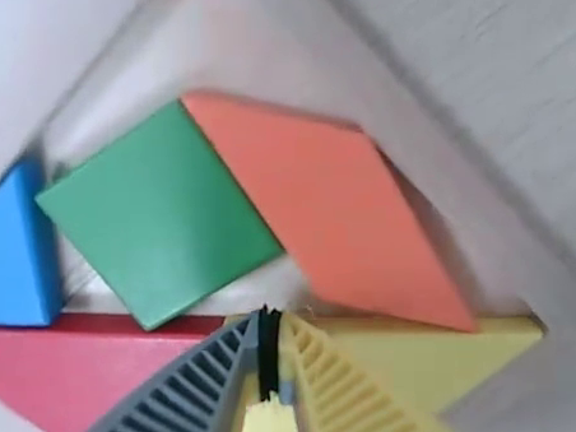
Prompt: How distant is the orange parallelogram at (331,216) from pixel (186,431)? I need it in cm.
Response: 5.0 centimeters

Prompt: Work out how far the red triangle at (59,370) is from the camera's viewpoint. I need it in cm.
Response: 13.2 centimeters

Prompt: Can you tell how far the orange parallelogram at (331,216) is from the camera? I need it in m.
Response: 0.117 meters

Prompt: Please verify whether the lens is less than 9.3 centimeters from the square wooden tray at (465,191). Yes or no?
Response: no

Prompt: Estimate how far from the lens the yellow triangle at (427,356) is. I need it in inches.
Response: 5.0 inches

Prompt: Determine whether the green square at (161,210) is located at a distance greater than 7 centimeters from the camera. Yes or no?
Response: yes

